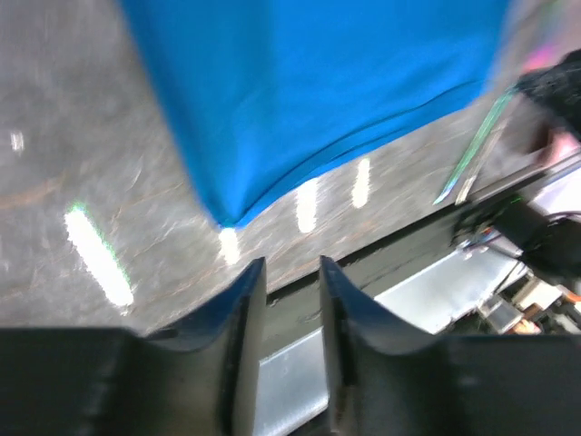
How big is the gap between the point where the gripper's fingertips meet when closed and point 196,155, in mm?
86

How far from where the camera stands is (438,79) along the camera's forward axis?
258mm

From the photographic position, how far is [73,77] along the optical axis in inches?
5.55

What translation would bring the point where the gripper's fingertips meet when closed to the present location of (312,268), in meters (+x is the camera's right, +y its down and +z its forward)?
(0.018, 0.030, 0.203)

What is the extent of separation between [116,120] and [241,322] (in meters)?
0.125

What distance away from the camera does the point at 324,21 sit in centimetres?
18.1

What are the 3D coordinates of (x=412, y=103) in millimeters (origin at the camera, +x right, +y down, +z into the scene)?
(86, -86, 261)

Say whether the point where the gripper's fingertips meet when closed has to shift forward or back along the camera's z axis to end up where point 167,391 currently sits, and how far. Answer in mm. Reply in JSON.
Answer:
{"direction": "back", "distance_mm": 105}

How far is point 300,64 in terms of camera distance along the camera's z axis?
0.190m

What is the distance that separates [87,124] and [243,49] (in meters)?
0.078

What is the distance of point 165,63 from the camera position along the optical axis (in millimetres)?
154

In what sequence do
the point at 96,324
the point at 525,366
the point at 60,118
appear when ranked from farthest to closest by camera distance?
1. the point at 96,324
2. the point at 60,118
3. the point at 525,366

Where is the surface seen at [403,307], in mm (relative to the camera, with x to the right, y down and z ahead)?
(186, 152, 614)

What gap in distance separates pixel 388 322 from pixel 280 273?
249 millimetres

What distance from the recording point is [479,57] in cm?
26.8

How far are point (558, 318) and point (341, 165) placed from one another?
154.6 centimetres

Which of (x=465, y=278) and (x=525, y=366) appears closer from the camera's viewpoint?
(x=525, y=366)

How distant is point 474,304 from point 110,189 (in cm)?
105.1

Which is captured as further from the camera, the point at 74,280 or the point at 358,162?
the point at 358,162

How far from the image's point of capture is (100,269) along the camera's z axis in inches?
8.34

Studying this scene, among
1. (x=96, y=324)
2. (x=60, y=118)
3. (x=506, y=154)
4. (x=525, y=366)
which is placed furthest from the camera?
(x=506, y=154)

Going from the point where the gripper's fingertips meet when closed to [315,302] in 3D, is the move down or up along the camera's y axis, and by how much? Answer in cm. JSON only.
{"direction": "down", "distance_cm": 7.5}

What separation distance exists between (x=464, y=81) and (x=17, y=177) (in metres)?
0.296

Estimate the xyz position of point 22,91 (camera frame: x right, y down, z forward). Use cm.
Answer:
(-10.5, -4.9, 13.5)

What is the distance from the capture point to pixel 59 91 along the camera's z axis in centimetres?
14.1

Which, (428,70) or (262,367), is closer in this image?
(428,70)

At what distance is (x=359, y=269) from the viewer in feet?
1.349
